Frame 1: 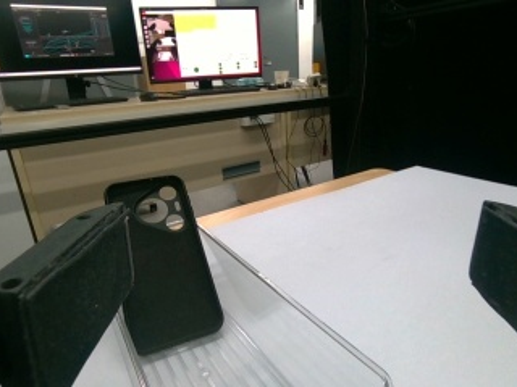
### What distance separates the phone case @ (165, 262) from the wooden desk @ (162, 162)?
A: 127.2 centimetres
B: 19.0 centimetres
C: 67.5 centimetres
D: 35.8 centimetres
A

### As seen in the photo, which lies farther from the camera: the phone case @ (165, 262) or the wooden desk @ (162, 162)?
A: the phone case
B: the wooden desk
B

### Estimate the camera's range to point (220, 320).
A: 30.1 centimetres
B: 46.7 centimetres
A

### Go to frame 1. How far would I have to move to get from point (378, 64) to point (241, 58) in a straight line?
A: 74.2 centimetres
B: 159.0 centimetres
A

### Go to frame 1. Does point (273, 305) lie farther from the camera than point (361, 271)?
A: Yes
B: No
B

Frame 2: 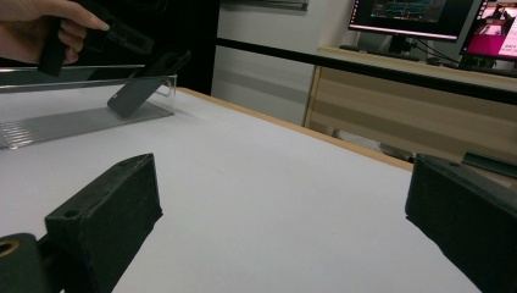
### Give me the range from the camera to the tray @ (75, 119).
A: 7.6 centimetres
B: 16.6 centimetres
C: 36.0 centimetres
C

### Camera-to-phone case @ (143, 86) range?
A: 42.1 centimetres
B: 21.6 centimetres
A

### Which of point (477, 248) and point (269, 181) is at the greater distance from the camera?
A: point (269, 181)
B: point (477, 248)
A

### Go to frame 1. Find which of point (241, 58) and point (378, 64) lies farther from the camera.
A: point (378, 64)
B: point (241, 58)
B

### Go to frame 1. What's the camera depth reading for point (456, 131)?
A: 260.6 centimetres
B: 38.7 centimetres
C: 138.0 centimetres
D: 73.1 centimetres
C

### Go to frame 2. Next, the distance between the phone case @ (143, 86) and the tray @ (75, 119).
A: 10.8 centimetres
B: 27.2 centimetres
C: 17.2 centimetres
A

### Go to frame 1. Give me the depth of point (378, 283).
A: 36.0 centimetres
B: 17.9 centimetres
A

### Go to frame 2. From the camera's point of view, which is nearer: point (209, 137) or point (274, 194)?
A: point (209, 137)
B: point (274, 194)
B

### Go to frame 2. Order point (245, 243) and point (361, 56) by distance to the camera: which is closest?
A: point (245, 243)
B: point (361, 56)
A

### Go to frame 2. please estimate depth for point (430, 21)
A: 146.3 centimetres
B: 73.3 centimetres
A

